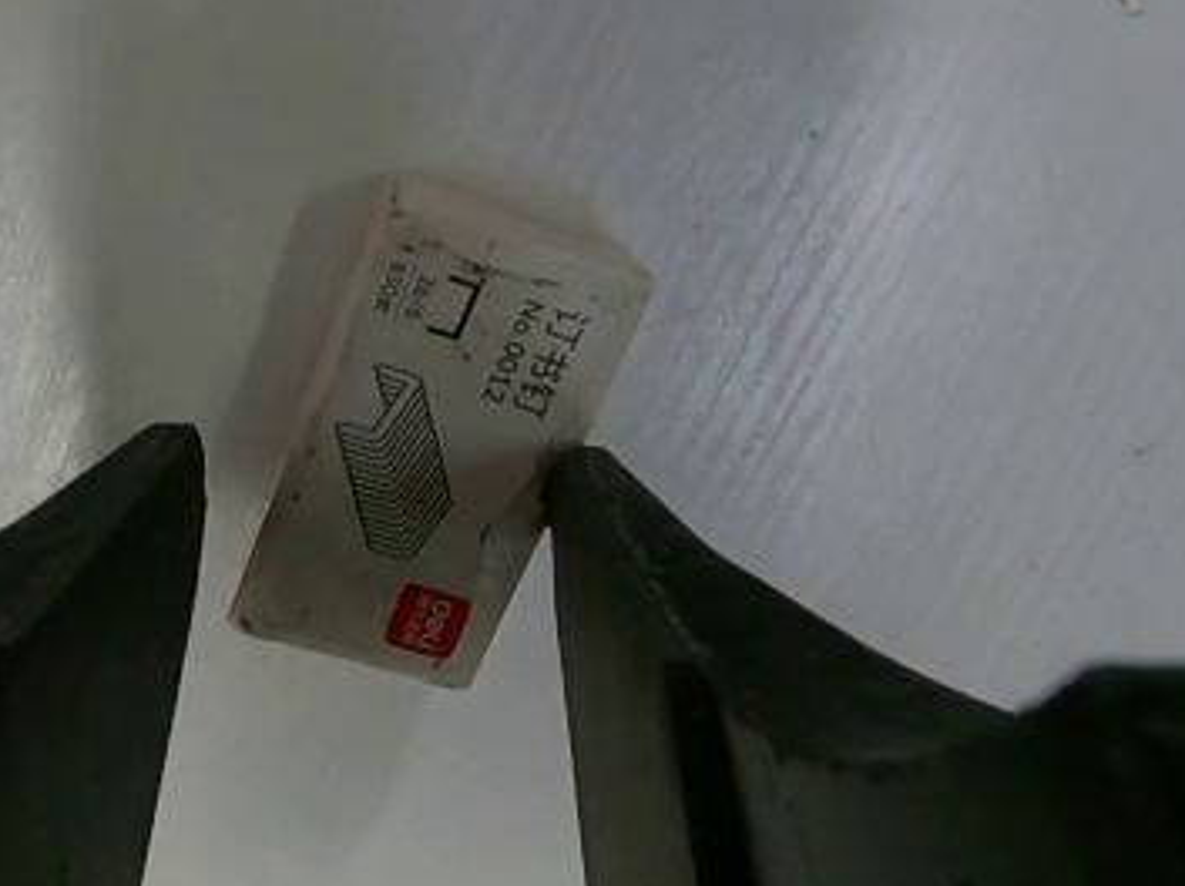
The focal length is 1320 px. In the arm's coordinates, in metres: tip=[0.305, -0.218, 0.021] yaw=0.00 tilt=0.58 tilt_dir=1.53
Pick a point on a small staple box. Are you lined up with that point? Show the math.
Small staple box: pixel (441, 427)
Where the gripper would land: (369, 468)
Error right in the picture ≈ 0.008 m
Error up in the picture ≈ 0.006 m
Picture right, in the arm's axes = (cos(yaw), sin(yaw)) = (cos(0.00), sin(0.00)) = (1.000, 0.000)
Picture up, in the arm's axes = (-sin(yaw), cos(yaw)) = (0.000, 1.000)
Move = error right × picture right + error up × picture up = 0.008 × (1.000, 0.000) + 0.006 × (0.000, 1.000) = (0.008, 0.006) m
Goal = tip + move = (0.305, -0.218) + (0.008, 0.006) = (0.313, -0.212) m
Length of the move = √(0.008² + 0.006²) = 0.010 m
Lined up (within 0.02 m)? 0.010 < 0.02, so yes
